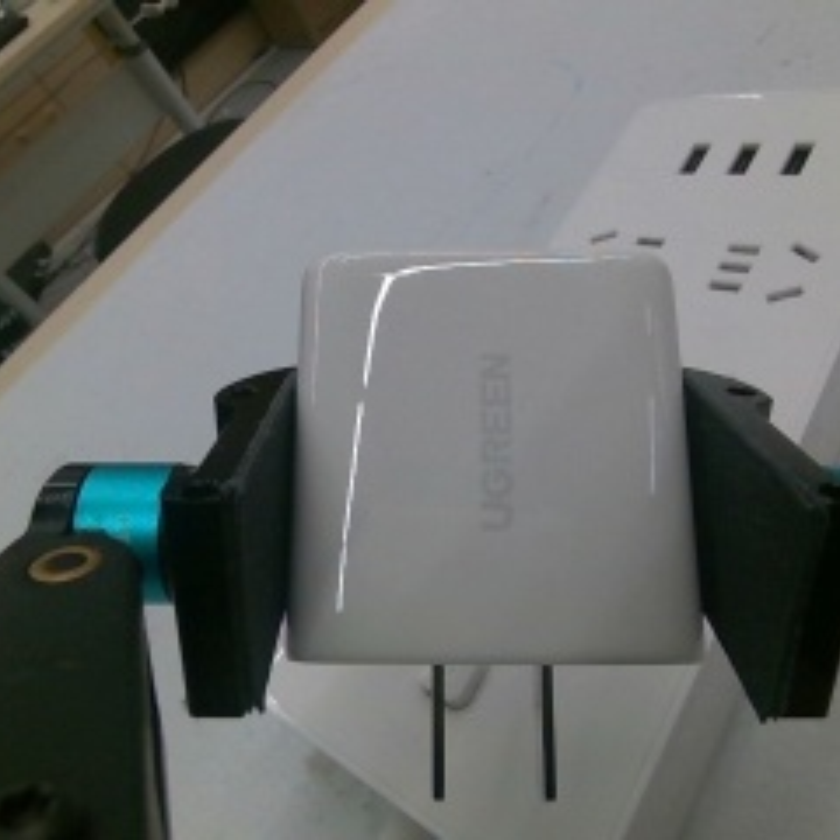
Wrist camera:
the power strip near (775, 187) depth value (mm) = 196
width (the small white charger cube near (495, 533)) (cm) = 4
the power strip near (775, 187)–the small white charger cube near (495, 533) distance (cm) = 16
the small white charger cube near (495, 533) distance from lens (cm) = 7
